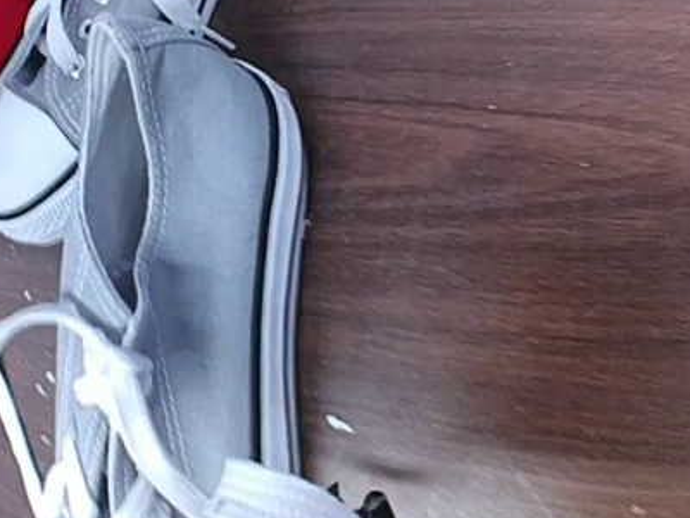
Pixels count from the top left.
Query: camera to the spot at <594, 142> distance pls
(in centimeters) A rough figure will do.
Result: 17 centimeters
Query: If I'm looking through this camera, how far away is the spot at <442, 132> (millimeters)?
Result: 192 millimeters
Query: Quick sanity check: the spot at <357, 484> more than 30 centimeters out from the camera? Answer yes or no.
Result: no
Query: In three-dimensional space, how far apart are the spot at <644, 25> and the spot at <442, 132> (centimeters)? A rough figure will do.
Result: 8 centimeters
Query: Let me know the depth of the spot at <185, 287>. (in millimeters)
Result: 168 millimeters
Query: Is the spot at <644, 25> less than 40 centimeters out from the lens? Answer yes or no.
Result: yes
